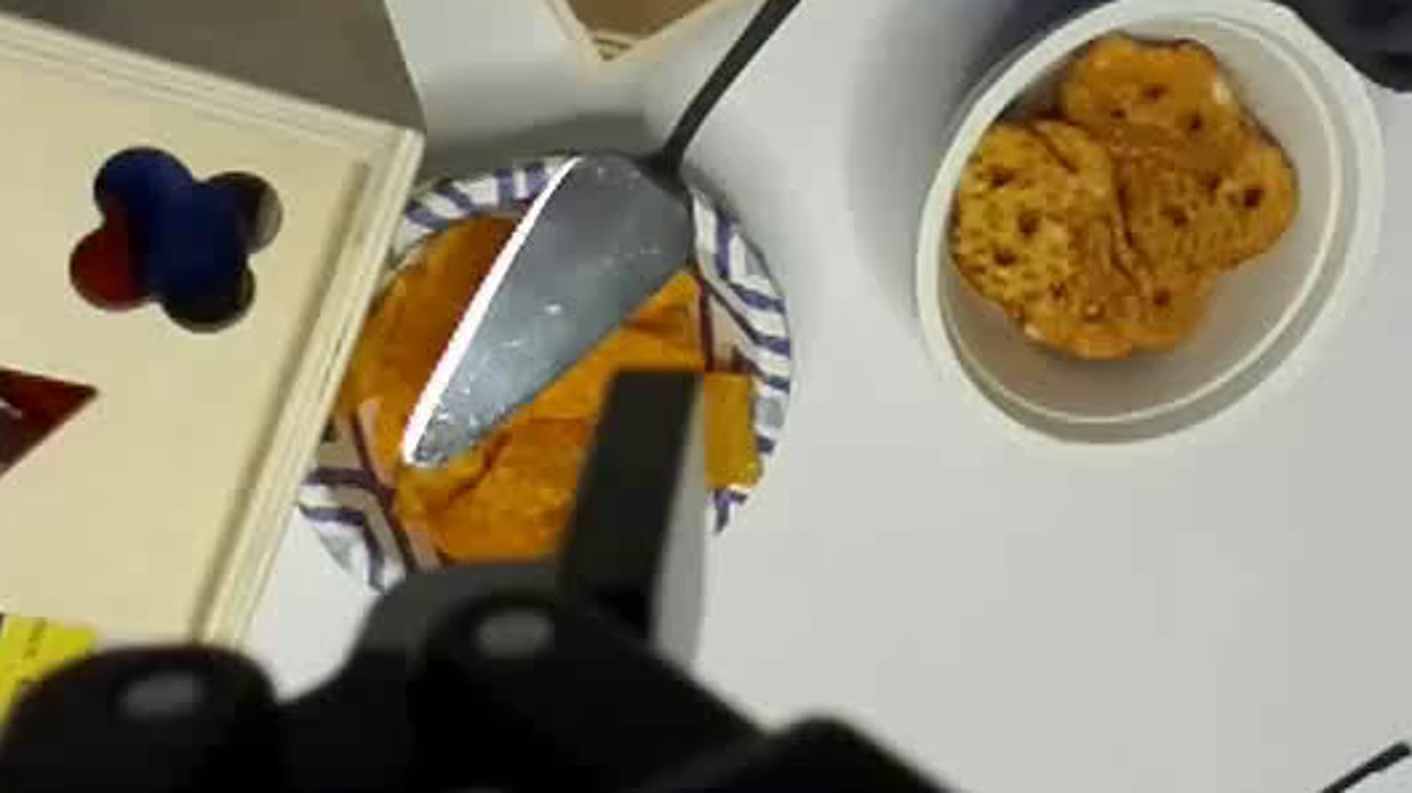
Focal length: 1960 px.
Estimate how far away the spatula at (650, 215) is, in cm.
57.8
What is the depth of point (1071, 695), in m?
0.72
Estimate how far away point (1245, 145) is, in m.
0.61
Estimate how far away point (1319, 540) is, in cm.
72.7
